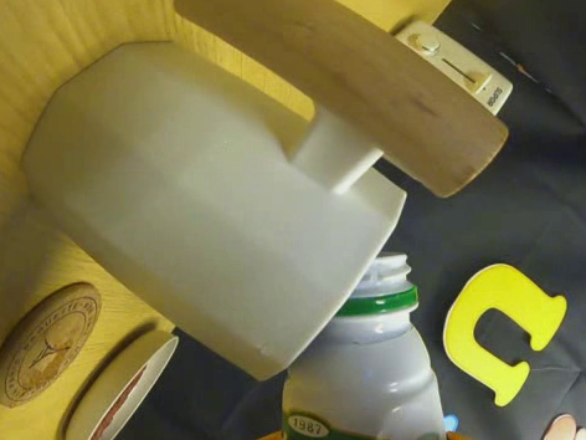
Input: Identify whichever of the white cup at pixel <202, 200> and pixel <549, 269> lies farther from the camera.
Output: pixel <549, 269>
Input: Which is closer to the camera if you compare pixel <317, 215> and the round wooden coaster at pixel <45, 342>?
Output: pixel <317, 215>
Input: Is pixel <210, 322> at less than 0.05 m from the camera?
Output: no
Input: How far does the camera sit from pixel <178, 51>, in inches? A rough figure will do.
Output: roughly 4 in
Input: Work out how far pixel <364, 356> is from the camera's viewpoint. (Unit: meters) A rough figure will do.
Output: roughly 0.10 m
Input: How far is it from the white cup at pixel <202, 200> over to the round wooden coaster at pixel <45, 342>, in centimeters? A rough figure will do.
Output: roughly 13 cm
